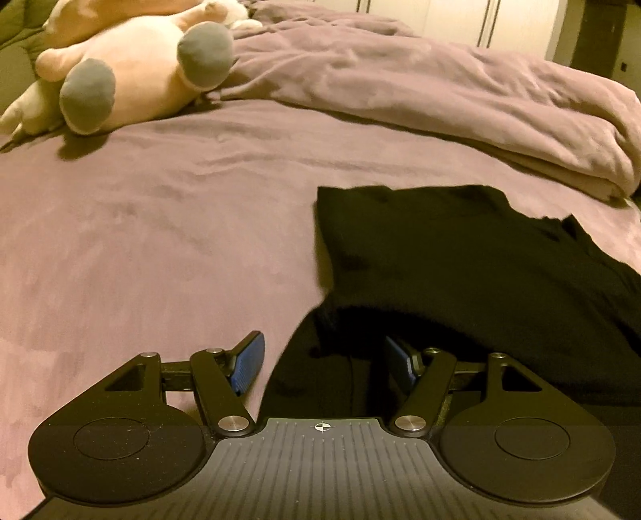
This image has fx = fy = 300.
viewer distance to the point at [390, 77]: 42.3 centimetres.
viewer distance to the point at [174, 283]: 19.1 centimetres.
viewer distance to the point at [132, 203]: 24.3 centimetres.
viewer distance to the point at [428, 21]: 129.4 centimetres.
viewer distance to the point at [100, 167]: 28.4 centimetres.
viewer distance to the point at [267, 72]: 42.3 centimetres.
